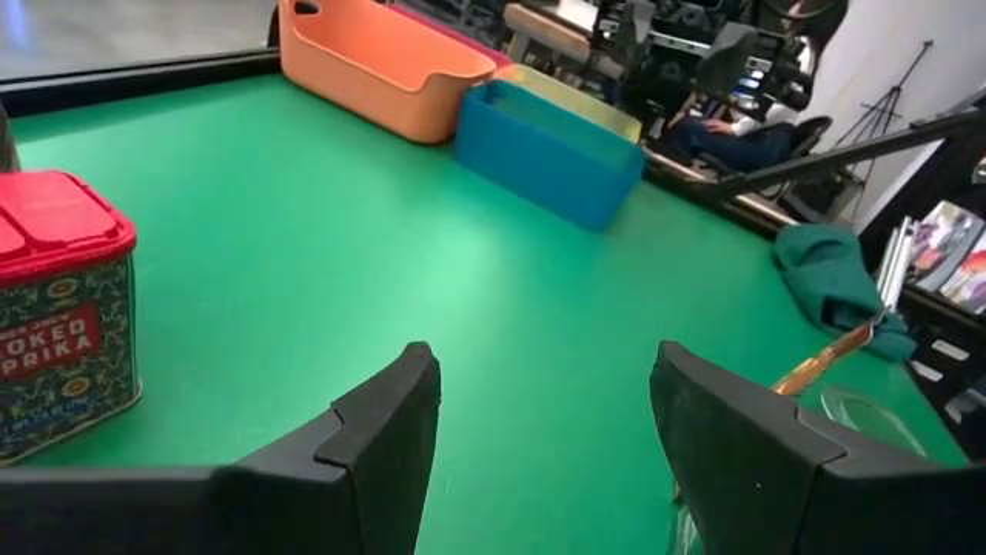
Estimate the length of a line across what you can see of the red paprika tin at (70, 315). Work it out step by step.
Actual size ≈ 9.5 cm
Edge pixels: (70, 174), (70, 437)
Size in pixels = 437 − 174 = 263 px
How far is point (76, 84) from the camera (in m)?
0.356
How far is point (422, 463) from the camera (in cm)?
8.8
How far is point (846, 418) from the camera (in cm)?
18.5
